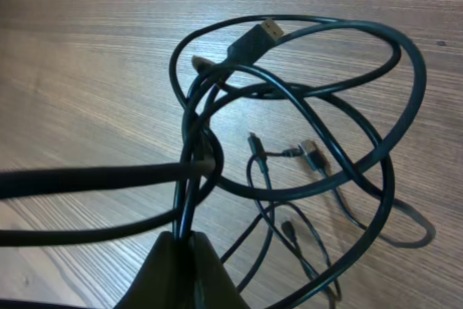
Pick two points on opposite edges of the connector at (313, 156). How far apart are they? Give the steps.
True size ~ 3.0 cm
Edge pixels: (303, 141), (322, 170)
Size in pixels = sqrt((322 - 303)**2 + (170 - 141)**2) = 35 px
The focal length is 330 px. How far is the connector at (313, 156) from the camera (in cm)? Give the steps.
Depth = focal length * true size / size in pixels = 330 * 3.0 / 35 = 28.3 cm
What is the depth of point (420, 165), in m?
0.254
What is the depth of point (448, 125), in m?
0.247
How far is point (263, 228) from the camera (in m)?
0.321
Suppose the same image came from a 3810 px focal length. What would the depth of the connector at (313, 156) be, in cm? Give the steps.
Depth = focal length * true size / size in pixels = 3810 * 3.0 / 35 = 326.6 cm
